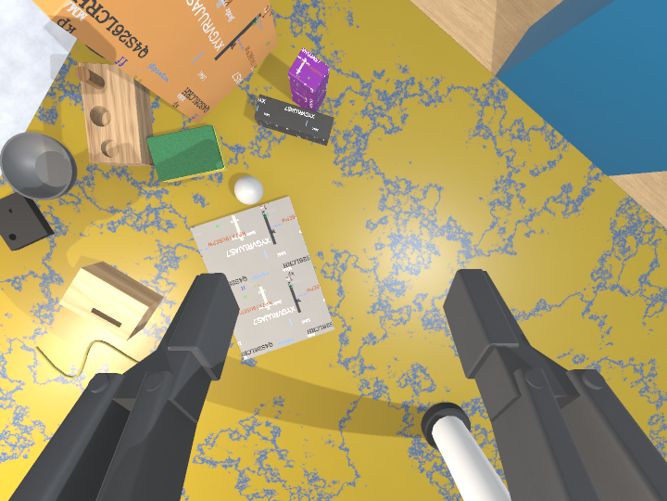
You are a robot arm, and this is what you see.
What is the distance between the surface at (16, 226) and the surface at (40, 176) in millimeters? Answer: 83
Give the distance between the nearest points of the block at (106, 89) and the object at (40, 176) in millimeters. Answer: 30
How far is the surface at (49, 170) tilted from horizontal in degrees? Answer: 0
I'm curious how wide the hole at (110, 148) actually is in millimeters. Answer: 24
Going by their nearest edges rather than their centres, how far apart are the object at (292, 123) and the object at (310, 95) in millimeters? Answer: 6
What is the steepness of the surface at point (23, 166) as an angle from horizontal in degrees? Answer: 47
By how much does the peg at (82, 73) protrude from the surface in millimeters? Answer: 27
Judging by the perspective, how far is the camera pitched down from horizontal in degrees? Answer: 79
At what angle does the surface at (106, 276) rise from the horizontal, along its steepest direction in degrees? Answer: 89
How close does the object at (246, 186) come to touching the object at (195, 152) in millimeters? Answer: 26
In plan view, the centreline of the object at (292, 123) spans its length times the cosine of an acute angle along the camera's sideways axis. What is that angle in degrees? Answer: 15
